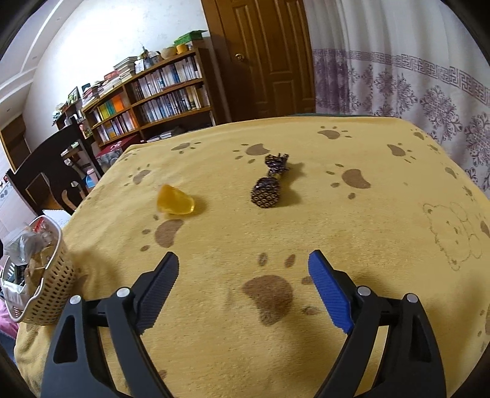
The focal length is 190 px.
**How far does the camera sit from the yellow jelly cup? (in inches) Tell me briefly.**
8.6 inches, roughly.

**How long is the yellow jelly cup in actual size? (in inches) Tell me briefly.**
I make the yellow jelly cup about 2.0 inches.

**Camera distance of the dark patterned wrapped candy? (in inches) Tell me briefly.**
Close to 8.1 inches.

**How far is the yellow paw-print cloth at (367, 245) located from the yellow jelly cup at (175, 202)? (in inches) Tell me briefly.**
It comes to 8.5 inches.

